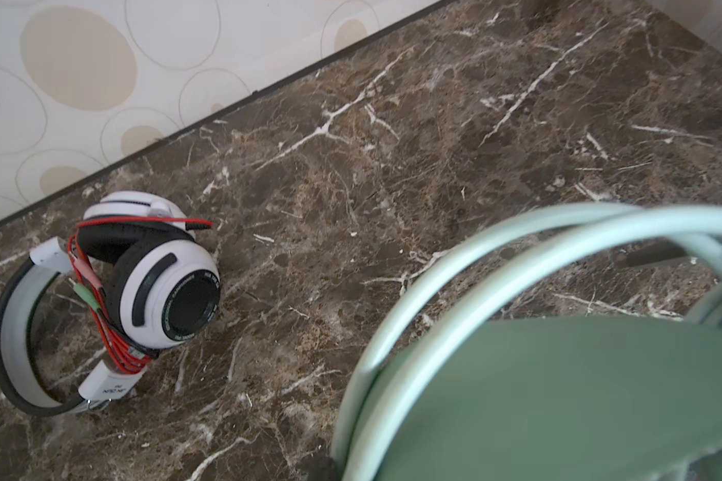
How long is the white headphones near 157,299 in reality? I'd say 0.233 m.
